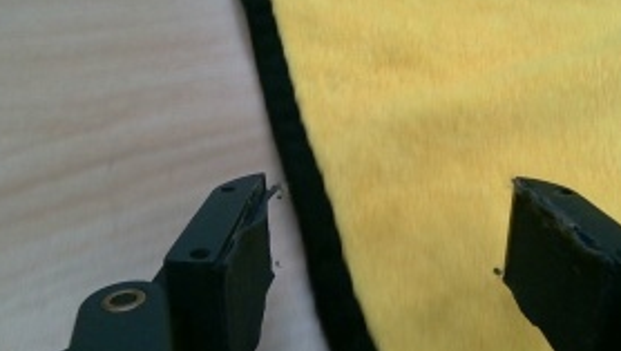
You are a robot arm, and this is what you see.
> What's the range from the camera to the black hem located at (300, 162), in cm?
14.5
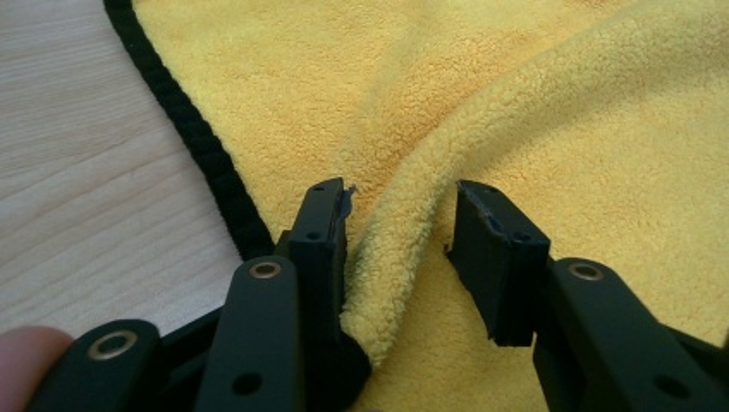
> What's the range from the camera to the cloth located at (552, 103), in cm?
11.9
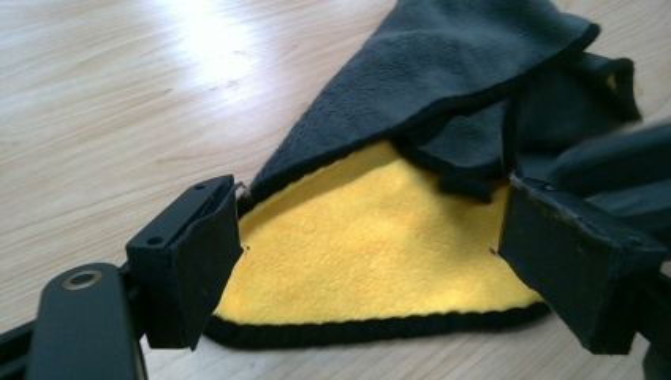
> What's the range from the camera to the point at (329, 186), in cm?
19.5
